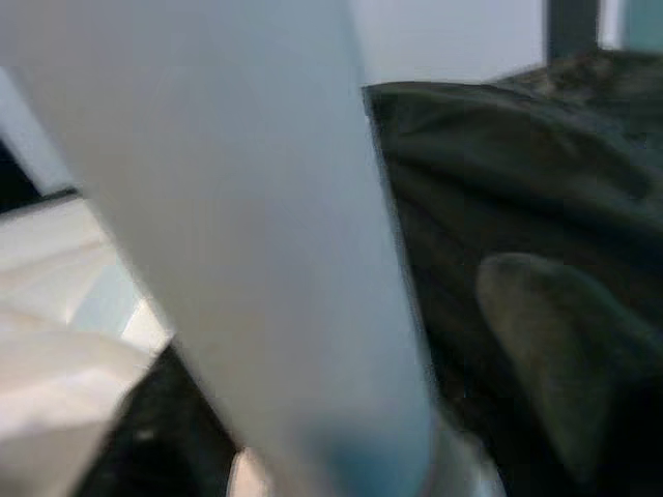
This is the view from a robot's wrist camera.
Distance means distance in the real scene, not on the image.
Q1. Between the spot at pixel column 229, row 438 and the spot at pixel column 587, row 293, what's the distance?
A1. They're about 0.066 metres apart.

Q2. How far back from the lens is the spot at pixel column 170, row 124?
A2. About 0.045 metres from the camera.

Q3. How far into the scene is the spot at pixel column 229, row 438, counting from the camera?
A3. Around 0.065 metres.

